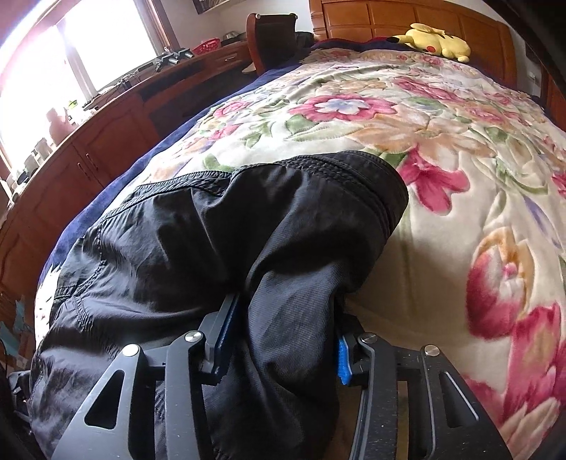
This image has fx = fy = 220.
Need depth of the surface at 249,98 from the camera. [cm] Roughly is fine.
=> The camera is 53 cm from the surface at 249,98.
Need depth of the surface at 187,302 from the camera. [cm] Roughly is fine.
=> The camera is 13 cm from the surface at 187,302.
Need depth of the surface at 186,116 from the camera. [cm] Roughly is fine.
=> The camera is 102 cm from the surface at 186,116.
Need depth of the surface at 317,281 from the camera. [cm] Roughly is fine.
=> The camera is 9 cm from the surface at 317,281.
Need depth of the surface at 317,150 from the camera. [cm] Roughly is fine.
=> The camera is 26 cm from the surface at 317,150.
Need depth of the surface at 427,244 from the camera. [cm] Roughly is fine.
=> The camera is 15 cm from the surface at 427,244.
